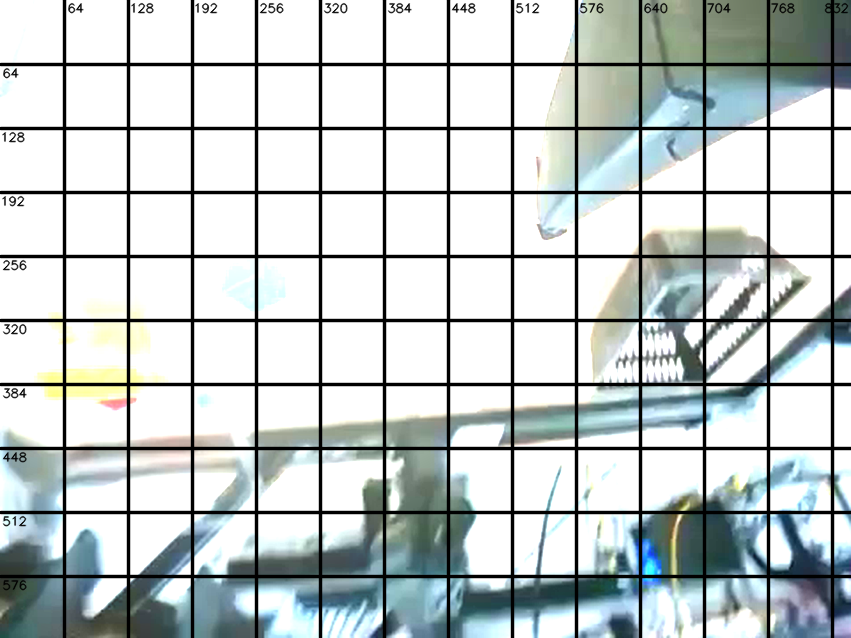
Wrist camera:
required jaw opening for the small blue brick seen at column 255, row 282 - 4.5 cm
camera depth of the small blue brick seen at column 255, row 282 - 35.5 cm
